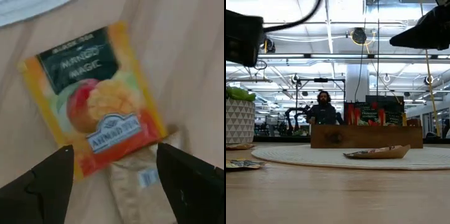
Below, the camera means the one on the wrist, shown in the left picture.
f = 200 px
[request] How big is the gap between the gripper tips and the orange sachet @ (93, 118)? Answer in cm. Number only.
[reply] 2.2
